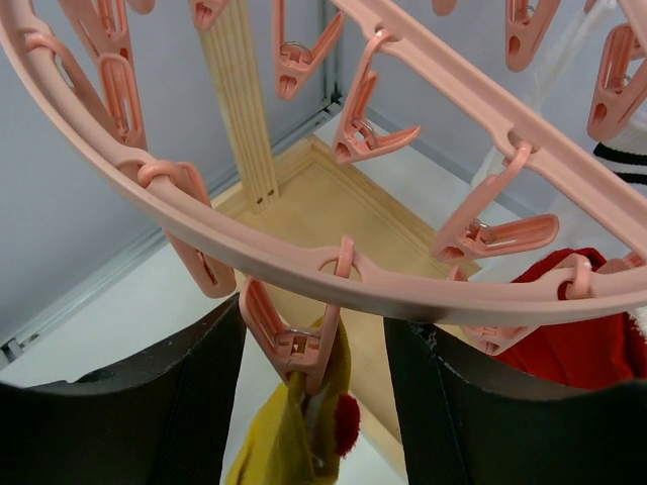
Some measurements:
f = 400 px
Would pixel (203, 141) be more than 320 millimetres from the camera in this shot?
Yes.

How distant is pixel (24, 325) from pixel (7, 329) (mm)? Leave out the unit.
21

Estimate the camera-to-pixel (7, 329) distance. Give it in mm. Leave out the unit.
532

